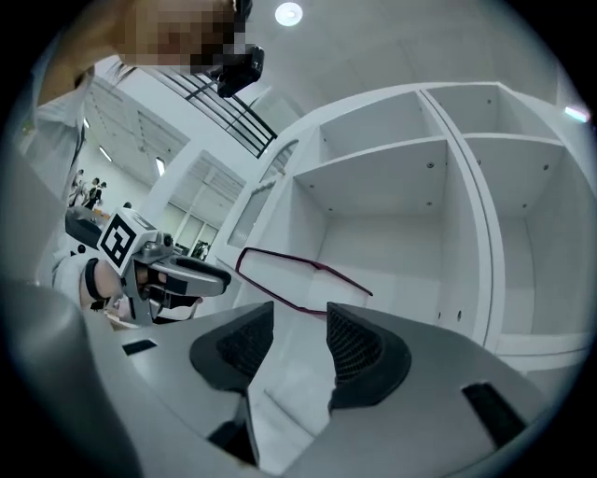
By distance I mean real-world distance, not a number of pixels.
### Next, the distance between point (272, 129) and point (371, 133).
Roughly 10.3 feet.

### What is the distance between the camera and point (206, 125)?
Its depth is about 4.8 feet.

### Which one is deeper in the image, point (371, 133) or point (272, 129)?
The more distant is point (272, 129).

### Would you say point (235, 164) or point (232, 189) is farther from the camera?
I think point (232, 189).

